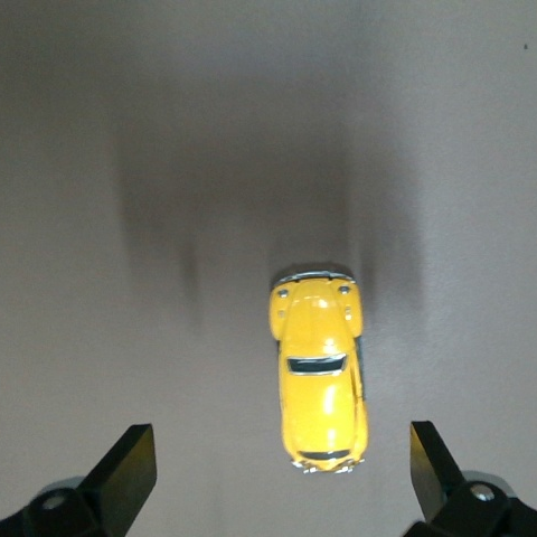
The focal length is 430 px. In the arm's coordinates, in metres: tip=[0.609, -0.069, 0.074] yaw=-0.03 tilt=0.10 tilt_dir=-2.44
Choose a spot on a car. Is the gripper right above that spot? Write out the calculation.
Car: at (318, 375)
Going straight down, the gripper lands at: (292, 391)
Offset right in the picture ≈ 0.012 m
Offset up in the picture ≈ 0.008 m
Picture right, in the arm's axes = (cos(yaw), sin(yaw)) = (cos(-0.03), sin(-0.03)) = (1.000, -0.030)
Picture up, in the arm's axes = (-sin(yaw), cos(yaw)) = (0.030, 1.000)
Move = offset right * picture right + offset up * picture up = 0.012 * (1.000, -0.030) + 0.008 * (0.030, 1.000) = (0.012, 0.008) m
New position = tip + move = (0.609, -0.069) + (0.012, 0.008) = (0.621, -0.061) m
Distance to move = sqrt(0.012^2 + 0.008^2) = 0.014 m
Lined up (within 0.02 m)? 0.014 < 0.02, so yes
